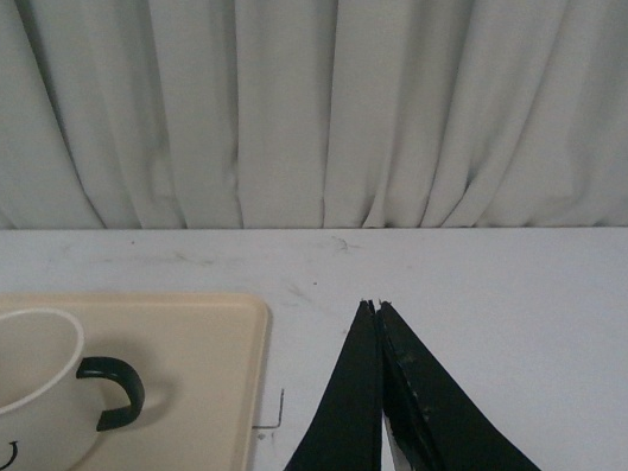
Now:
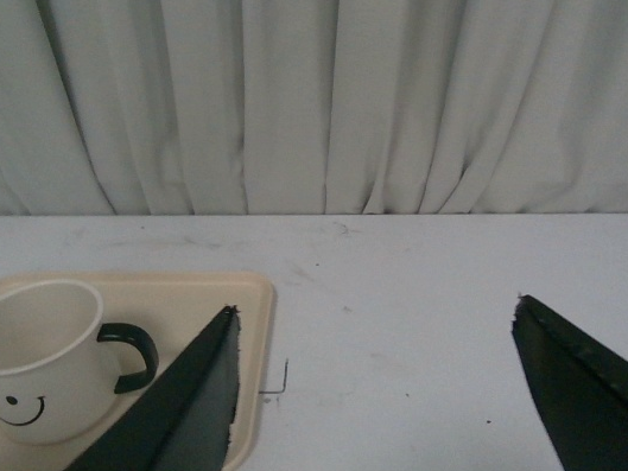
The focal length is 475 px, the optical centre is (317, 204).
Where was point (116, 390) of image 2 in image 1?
[99, 428]
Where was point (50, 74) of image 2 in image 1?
[33, 83]
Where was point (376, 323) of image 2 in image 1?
hidden
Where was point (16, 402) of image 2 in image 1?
out of view
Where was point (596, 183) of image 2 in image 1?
[606, 196]
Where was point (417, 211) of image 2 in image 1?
[419, 225]
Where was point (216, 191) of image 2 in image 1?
[209, 205]
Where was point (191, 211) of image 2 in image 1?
[184, 225]
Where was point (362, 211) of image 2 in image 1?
[362, 225]
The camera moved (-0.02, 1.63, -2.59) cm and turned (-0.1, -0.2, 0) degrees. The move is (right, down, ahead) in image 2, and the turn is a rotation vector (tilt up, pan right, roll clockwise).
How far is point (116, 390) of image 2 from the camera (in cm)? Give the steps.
In image 1: (99, 428)
Lens distortion: small
Corrected for the turn = (99, 428) rotated by (0.1, 0.2, 0) degrees = (101, 427)
Parallax in y = 427 - 390 = 37 px
Pixels from centre = 427 - 204 = 223 px
Depth = (focal length * move down - pixels from centre * move ahead) / parallax = (475 * 1.63 - 223 * (-2.59)) / 37 = (774.25 - (-577.57)) / 37 = 1351.82 / 37 = 36.5 cm
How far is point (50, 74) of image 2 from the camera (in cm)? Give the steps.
In image 1: (33, 83)
Lens distortion: small
Corrected for the turn = (33, 83) rotated by (0.1, 0.2, 0) degrees = (35, 82)
Parallax in x = 35 - 50 = -15 px
Pixels from centre = 35 - 317 = -282 px
Depth = (focal length * move right - pixels from centre * move ahead) / parallax = (475 * (-0.02) - (-282) * (-2.59)) / (-15) = (-9.5 - 730.38) / (-15) = -739.88 / (-15) = 49.3 cm
